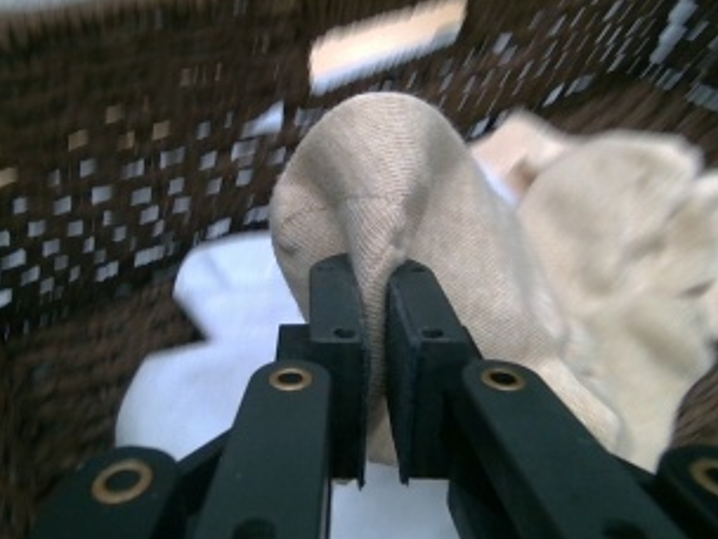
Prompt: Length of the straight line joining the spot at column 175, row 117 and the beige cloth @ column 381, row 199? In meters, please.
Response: 0.113 meters

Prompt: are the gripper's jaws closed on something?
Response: yes, the jaws are pinching a piece of fabric.

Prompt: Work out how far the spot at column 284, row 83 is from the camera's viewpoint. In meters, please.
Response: 0.194 meters

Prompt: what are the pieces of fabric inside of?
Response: a dark brown basket

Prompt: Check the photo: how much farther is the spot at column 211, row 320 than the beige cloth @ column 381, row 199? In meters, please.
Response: 0.087 meters

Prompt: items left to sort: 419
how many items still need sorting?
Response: 419 items

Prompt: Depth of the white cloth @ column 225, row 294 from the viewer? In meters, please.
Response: 0.195 meters

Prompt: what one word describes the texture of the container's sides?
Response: woven

